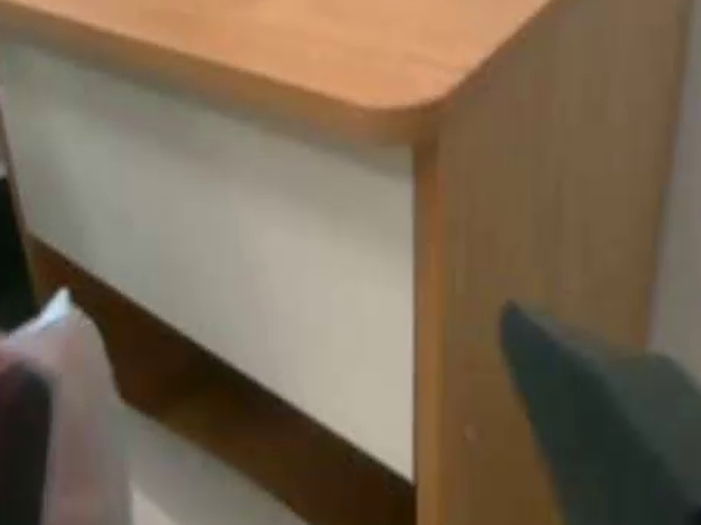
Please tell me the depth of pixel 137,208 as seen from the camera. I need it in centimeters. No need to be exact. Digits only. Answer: 47
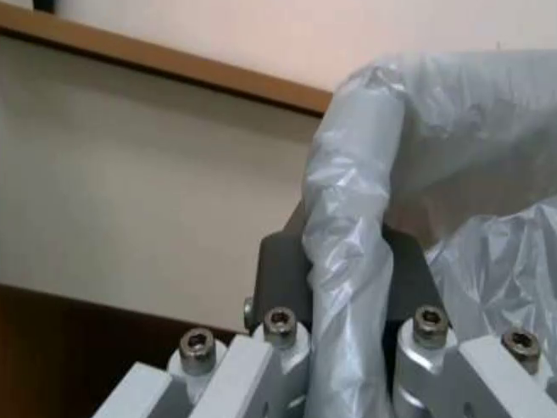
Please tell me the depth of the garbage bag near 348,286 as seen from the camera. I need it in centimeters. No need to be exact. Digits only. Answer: 10
